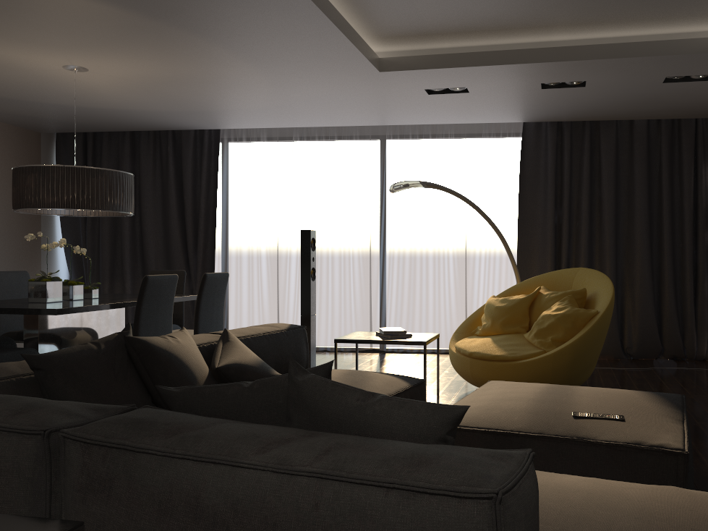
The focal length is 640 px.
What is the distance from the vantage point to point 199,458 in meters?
1.36

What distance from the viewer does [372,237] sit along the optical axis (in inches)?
288

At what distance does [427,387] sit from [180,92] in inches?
130

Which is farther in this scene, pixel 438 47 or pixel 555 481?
pixel 438 47

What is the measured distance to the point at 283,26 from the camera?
398cm

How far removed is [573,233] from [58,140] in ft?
19.9

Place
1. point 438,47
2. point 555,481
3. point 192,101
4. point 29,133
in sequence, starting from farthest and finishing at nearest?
point 29,133, point 192,101, point 438,47, point 555,481

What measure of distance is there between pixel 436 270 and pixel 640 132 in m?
2.63

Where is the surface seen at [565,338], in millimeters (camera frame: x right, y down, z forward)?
(1531, 534, 4473)

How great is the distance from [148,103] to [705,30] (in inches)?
186

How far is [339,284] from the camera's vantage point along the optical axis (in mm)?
7444

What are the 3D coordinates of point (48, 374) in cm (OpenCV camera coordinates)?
(-107, 38, 239)

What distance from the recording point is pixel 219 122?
689 centimetres

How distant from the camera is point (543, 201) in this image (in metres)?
6.56

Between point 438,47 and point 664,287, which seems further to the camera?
point 664,287

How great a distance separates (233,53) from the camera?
4563 millimetres

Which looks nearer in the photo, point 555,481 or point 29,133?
point 555,481

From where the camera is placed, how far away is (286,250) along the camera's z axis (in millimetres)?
7587

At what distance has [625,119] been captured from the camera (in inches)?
244

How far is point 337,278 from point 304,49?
3.43 meters

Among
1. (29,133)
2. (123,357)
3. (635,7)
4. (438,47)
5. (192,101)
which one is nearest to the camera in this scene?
(123,357)

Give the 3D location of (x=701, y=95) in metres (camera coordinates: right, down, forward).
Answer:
(3.00, -1.48, 5.19)

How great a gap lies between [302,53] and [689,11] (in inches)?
102
